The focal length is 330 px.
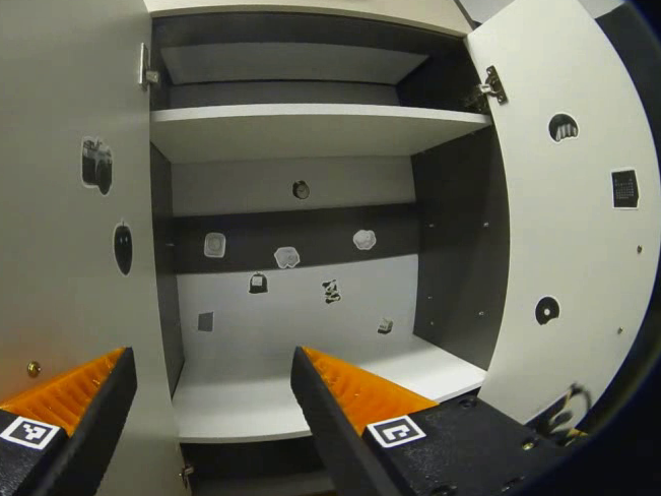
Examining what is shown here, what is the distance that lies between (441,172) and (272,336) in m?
0.453

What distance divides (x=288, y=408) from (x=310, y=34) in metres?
0.643

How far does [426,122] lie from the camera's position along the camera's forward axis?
1.378 feet

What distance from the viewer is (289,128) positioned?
15.57 inches

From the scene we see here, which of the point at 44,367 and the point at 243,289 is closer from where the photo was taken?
the point at 44,367

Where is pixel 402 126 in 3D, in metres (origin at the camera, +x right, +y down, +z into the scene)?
(0.114, -0.186, 0.431)

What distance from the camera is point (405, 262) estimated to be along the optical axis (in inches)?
25.66

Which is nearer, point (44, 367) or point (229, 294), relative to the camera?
point (44, 367)

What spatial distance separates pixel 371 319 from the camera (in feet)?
2.119

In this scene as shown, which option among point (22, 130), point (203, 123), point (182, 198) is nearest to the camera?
point (22, 130)

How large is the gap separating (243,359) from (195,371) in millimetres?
94

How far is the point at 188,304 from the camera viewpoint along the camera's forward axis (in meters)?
0.537

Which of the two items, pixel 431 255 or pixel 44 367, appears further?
pixel 431 255

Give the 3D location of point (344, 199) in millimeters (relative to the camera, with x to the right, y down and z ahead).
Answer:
(28, -99, 601)

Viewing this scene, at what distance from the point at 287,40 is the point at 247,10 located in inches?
4.20

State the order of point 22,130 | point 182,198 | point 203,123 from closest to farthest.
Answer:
point 22,130
point 203,123
point 182,198

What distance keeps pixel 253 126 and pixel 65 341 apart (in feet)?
1.128

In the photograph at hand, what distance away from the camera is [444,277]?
573 mm

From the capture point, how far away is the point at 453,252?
1.785 ft

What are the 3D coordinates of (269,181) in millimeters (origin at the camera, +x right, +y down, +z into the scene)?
(-106, -133, 557)

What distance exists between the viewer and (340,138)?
1.539ft

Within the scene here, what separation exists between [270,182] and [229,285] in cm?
22.0

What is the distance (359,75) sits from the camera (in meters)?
0.579
